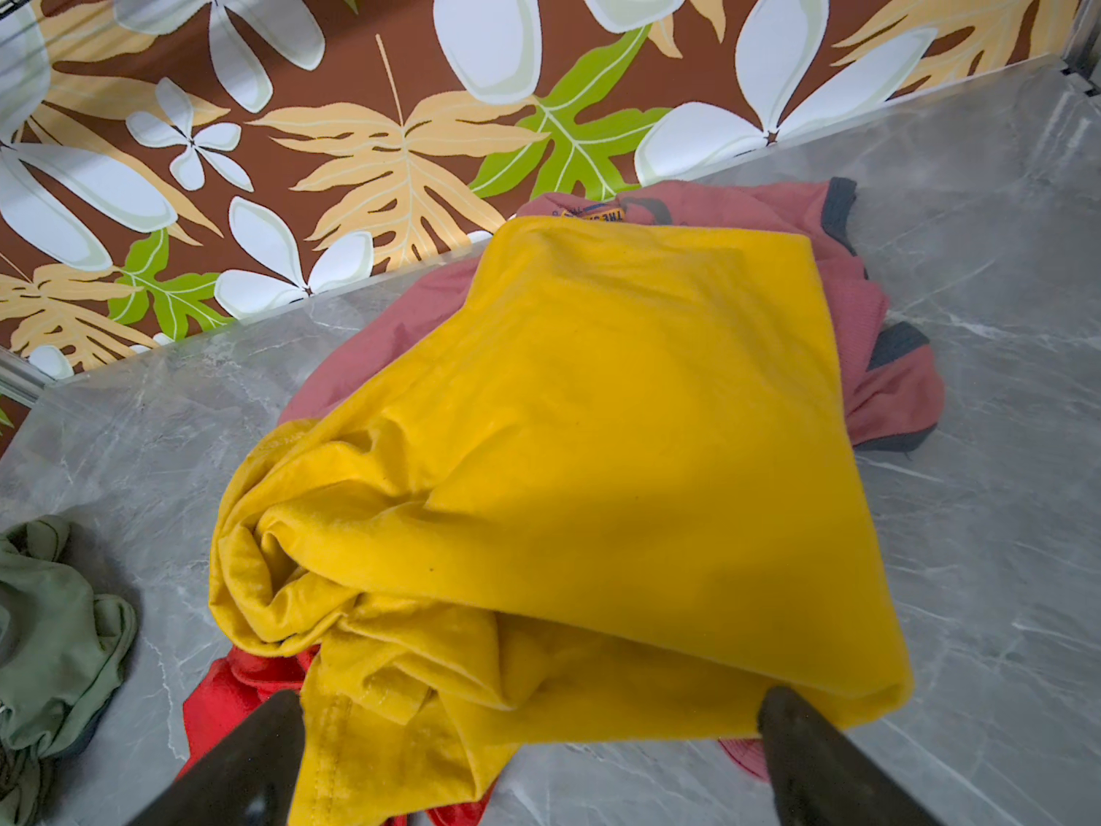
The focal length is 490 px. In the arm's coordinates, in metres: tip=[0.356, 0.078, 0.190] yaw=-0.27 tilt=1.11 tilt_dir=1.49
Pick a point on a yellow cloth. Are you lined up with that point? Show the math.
Yellow cloth: at (564, 542)
Going straight down, the gripper lands at: (606, 746)
Offset right in the picture ≈ -0.004 m
Offset up in the picture ≈ 0.055 m
Picture right, in the arm's axes = (cos(yaw), sin(yaw)) = (cos(-0.27), sin(-0.27)) = (0.964, -0.267)
Picture up, in the arm's axes = (-sin(yaw), cos(yaw)) = (0.267, 0.964)
Move = offset right × picture right + offset up × picture up = -0.004 × (0.964, -0.267) + 0.055 × (0.267, 0.964) = (0.011, 0.054) m
New position = tip + move = (0.356, 0.078) + (0.011, 0.054) = (0.367, 0.132) m
Distance to move = √(0.011² + 0.054²) = 0.055 m
Lined up (within 0.02 m)? 0.055 ≥ 0.02, so no
